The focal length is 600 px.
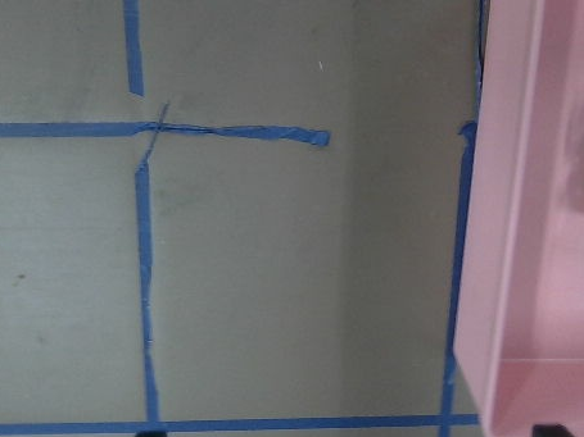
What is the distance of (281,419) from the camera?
0.478 metres

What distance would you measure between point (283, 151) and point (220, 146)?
4.5cm

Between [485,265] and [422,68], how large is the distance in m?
0.144

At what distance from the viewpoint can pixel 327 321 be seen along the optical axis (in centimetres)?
45.9

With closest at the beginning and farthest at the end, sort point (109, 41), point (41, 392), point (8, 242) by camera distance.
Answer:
1. point (109, 41)
2. point (8, 242)
3. point (41, 392)

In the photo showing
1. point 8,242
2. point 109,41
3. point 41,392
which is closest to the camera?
point 109,41

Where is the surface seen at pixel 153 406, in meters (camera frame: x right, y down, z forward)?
(-0.110, 0.150, 0.472)

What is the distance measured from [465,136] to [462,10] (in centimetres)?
8.6

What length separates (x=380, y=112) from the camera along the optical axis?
16.67 inches

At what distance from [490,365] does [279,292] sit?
0.163m

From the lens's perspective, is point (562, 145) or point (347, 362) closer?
point (562, 145)

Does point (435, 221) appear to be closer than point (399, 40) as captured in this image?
No

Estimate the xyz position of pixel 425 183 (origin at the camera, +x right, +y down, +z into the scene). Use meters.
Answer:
(0.098, -0.025, 0.436)

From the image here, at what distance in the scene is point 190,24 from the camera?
16.01 inches

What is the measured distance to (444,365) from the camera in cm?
47.1

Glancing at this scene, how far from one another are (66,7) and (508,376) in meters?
0.411

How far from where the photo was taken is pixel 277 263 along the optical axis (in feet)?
1.468

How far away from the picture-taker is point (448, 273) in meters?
0.453

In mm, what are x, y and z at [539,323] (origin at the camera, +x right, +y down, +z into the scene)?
(194, 82, 462)

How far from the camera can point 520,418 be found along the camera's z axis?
1.278ft

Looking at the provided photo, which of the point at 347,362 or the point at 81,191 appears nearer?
the point at 81,191

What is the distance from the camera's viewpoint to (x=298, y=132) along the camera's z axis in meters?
0.425

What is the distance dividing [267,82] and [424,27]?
0.114 m
